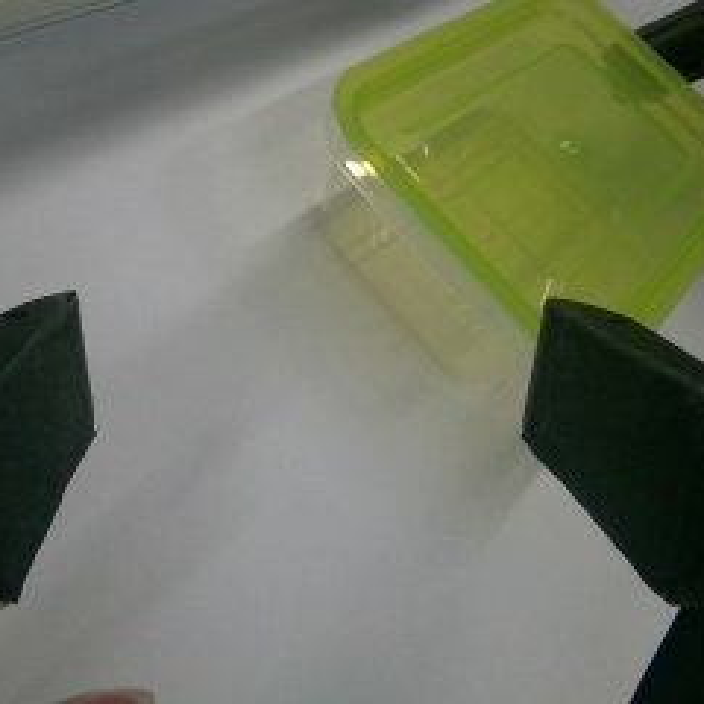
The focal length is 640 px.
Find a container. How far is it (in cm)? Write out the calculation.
Location: (547, 162)
Edges: (380, 53), (664, 315)
Size in the image = sqrt((664 - 380)^2 + (315 - 53)^2) = 386 px
Physical size ≈ 11.4 cm
Depth = focal length * physical size / size in the image = 640 * 11.4 / 386 = 18.9 cm
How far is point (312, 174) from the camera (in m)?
0.227
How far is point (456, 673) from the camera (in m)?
0.165
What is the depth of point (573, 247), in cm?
18.9
